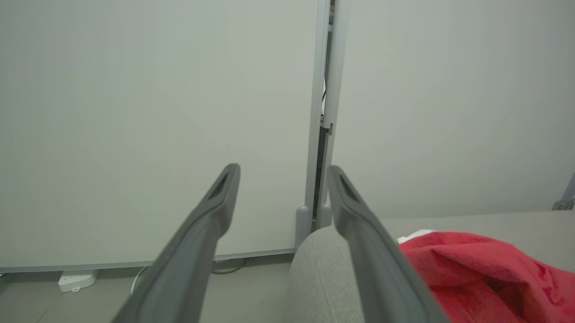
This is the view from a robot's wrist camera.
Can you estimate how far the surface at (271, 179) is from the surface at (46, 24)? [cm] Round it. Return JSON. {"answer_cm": 62}
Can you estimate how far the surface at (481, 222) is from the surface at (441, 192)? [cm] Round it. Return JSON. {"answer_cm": 39}
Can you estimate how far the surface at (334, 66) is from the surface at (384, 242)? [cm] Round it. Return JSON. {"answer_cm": 57}
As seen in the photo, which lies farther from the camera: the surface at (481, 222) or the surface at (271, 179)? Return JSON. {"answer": "surface at (271, 179)"}
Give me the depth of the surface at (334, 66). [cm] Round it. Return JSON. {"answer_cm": 56}
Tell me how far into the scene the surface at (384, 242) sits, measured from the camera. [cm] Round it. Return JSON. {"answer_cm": 7}
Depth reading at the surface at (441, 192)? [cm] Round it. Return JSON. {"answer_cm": 77}
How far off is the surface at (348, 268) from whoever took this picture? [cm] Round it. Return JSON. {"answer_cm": 33}
